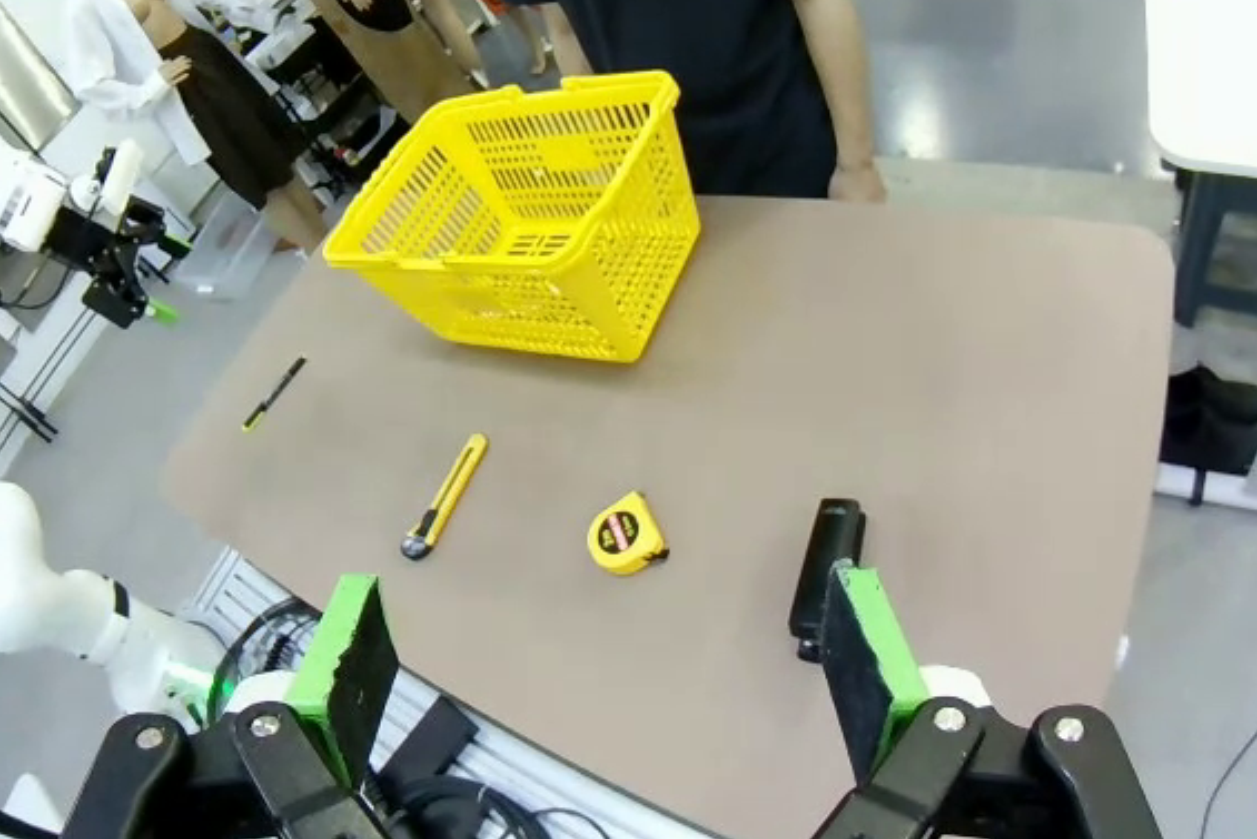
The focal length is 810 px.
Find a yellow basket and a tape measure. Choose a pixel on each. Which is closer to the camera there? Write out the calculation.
Yellow basket: at (526, 221), depth ≈ 101.0 cm
Tape measure: at (626, 544), depth ≈ 64.9 cm
Depths: 64.9 < 101.0
Closer: tape measure
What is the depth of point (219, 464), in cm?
102.2
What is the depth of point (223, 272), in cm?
328.4
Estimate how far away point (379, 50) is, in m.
2.244
